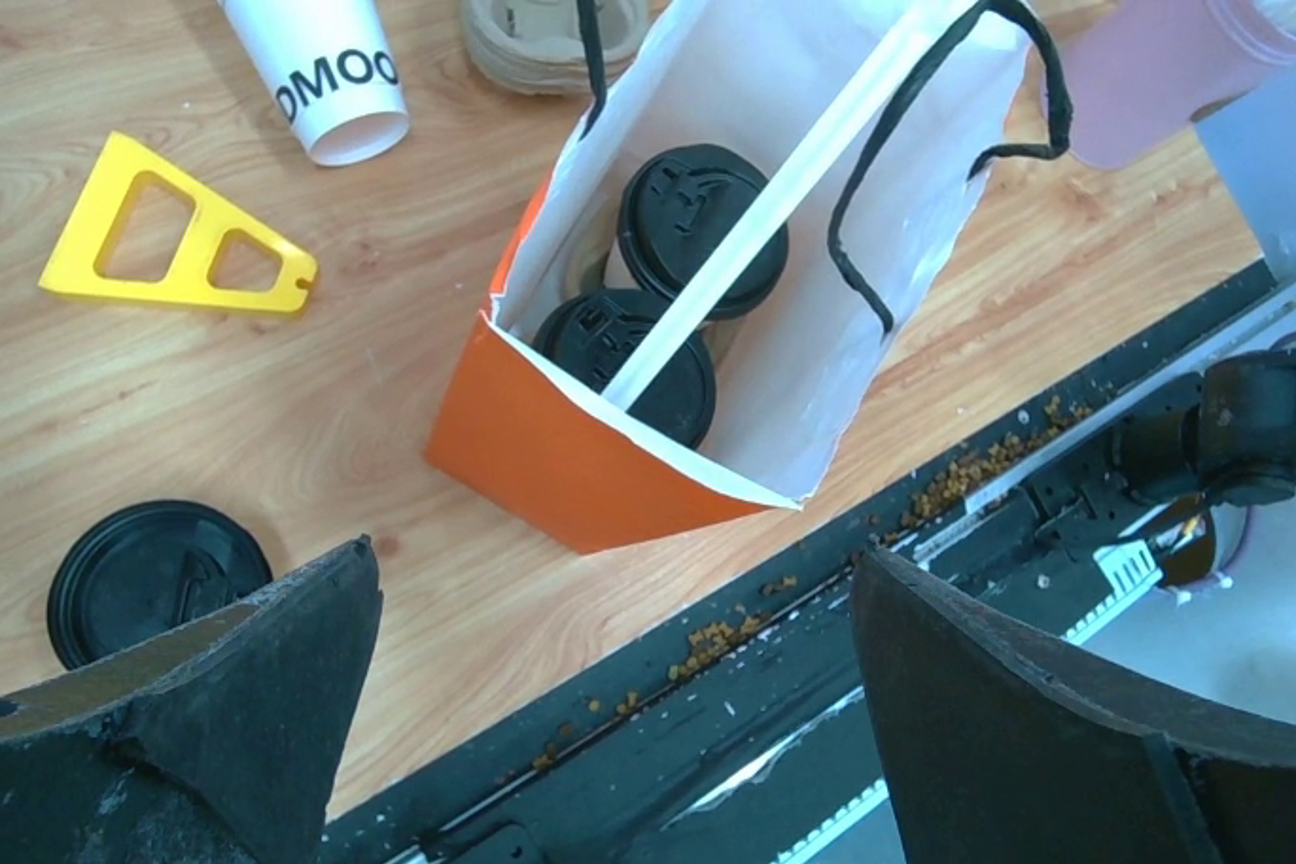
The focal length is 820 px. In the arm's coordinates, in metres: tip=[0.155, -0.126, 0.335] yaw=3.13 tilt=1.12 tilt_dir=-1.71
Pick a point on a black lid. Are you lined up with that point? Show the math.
Black lid: pixel (163, 562)
Spot straight below the gripper: (465, 609)
Offset right in the picture ~ -0.145 m
Offset up in the picture ~ 0.016 m
Picture right, in the arm's axes = (cos(yaw), sin(yaw)) = (cos(3.13), sin(3.13)) = (-1.000, 0.012)
Picture up, in the arm's axes = (-sin(yaw), cos(yaw)) = (-0.012, -1.000)
Move = offset right * picture right + offset up * picture up = -0.145 * (-1.000, 0.012) + 0.016 * (-0.012, -1.000) = (0.145, -0.018) m
Target = tip + move = (0.155, -0.126) + (0.145, -0.018) = (0.300, -0.144) m
Distance to move = sqrt(0.145**2 + (-0.018)**2) = 0.146 m
Lined up (within 0.02 m)? 0.146 >= 0.02, so no
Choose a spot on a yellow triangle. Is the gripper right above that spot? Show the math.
Yellow triangle: pixel (131, 165)
Spot straight below the gripper: (465, 609)
Offset right in the picture ~ -0.193 m
Offset up in the picture ~ 0.231 m
Picture right, in the arm's axes = (cos(yaw), sin(yaw)) = (cos(3.13), sin(3.13)) = (-1.000, 0.012)
Picture up, in the arm's axes = (-sin(yaw), cos(yaw)) = (-0.012, -1.000)
Move = offset right * picture right + offset up * picture up = -0.193 * (-1.000, 0.012) + 0.231 * (-0.012, -1.000) = (0.190, -0.233) m
Target = tip + move = (0.155, -0.126) + (0.190, -0.233) = (0.345, -0.359) m
Distance to move = sqrt(0.190**2 + (-0.233)**2) = 0.301 m
Lined up (within 0.02 m)? 0.301 >= 0.02, so no
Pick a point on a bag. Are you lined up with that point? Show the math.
Bag: pixel (765, 76)
Spot straight below the gripper: (465, 609)
Offset right in the picture ~ 0.109 m
Offset up in the picture ~ 0.238 m
Picture right, in the arm's axes = (cos(yaw), sin(yaw)) = (cos(3.13), sin(3.13)) = (-1.000, 0.012)
Picture up, in the arm's axes = (-sin(yaw), cos(yaw)) = (-0.012, -1.000)
Move = offset right * picture right + offset up * picture up = 0.109 * (-1.000, 0.012) + 0.238 * (-0.012, -1.000) = (-0.112, -0.237) m
Target = tip + move = (0.155, -0.126) + (-0.112, -0.237) = (0.043, -0.363) m
Distance to move = sqrt((-0.112)**2 + (-0.237)**2) = 0.262 m
Lined up (within 0.02 m)? 0.262 >= 0.02, so no
